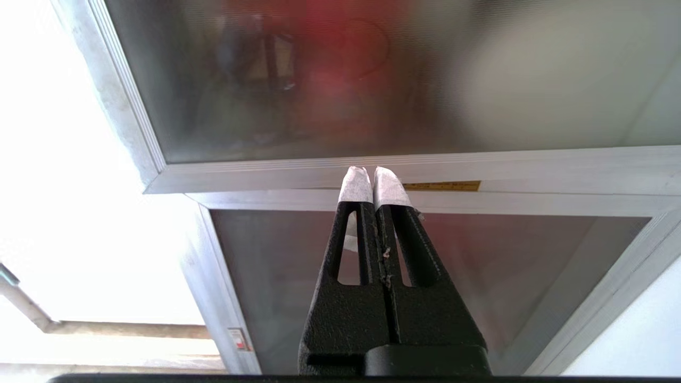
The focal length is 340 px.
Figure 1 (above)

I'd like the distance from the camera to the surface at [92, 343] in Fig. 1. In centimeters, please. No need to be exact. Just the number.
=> 110
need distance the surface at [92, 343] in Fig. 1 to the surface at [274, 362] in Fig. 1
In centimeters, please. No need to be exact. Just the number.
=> 75
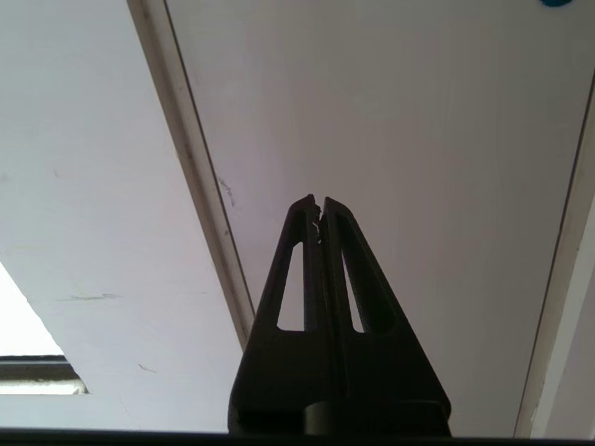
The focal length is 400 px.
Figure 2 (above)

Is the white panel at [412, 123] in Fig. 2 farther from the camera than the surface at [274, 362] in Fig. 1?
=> No.
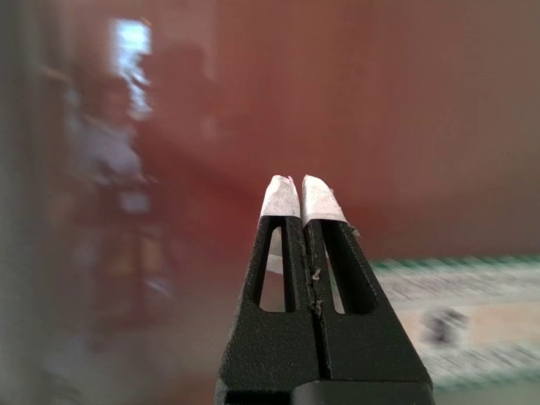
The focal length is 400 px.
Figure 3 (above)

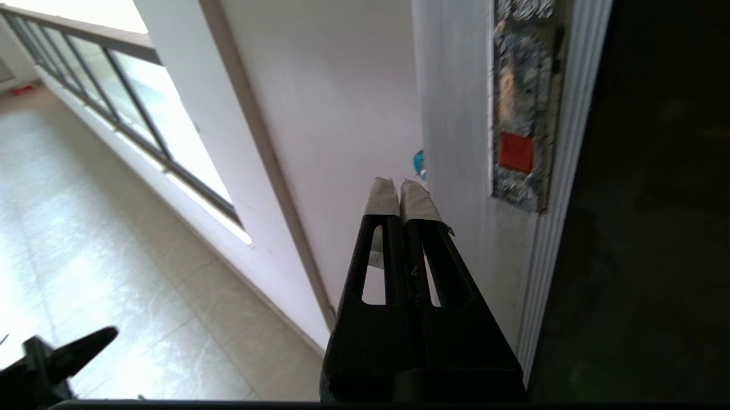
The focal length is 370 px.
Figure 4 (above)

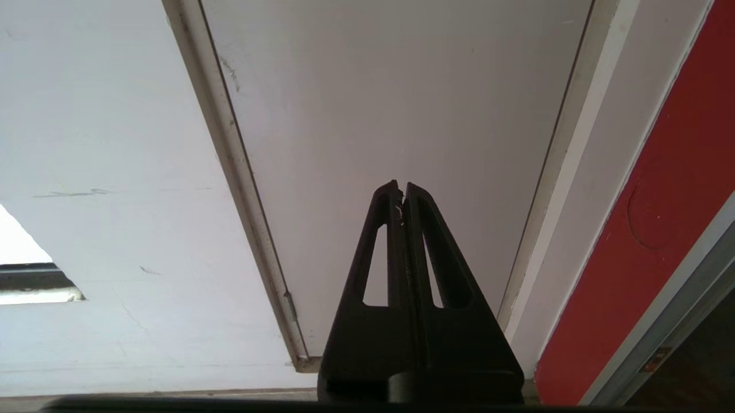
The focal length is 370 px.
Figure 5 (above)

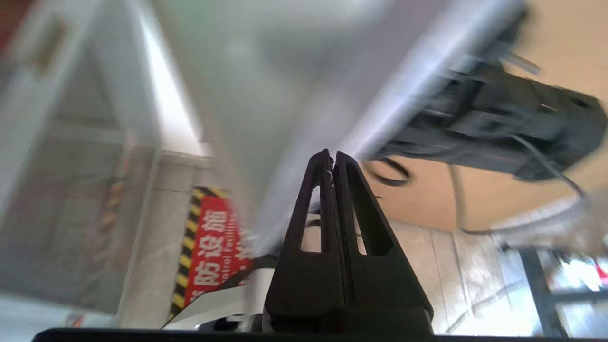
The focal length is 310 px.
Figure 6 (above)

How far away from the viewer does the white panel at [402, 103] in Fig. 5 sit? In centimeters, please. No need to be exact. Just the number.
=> 54
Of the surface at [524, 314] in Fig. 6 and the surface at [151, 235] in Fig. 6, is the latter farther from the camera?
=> No.
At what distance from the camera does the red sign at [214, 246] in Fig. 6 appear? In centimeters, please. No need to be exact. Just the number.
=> 133
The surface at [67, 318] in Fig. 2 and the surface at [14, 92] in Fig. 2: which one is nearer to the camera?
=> surface at [14, 92] in Fig. 2
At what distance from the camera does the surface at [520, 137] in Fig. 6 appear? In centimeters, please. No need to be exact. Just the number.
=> 34
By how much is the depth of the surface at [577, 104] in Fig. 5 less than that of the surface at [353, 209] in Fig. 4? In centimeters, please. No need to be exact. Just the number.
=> 25
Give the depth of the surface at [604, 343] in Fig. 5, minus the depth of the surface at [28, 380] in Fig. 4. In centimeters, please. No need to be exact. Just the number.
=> 23
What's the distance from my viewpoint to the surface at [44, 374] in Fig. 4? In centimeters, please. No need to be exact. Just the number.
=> 47
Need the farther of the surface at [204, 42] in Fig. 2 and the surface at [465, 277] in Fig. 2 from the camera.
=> surface at [465, 277] in Fig. 2
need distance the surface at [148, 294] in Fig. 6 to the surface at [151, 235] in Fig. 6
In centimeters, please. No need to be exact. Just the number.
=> 23
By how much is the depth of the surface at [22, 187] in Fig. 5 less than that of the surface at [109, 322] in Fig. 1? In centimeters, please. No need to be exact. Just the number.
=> 44
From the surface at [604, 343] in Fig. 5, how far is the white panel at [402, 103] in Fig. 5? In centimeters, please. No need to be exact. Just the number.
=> 59
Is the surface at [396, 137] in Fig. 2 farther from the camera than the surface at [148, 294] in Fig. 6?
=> No.
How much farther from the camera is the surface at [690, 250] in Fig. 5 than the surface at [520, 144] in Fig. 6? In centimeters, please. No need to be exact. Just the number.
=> 12
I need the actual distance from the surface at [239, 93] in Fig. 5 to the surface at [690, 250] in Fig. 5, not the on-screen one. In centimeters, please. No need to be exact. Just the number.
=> 66
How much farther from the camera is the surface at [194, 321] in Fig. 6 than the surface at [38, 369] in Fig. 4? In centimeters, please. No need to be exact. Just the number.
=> 45
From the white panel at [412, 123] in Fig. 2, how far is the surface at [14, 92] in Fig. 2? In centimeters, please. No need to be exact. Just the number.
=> 58
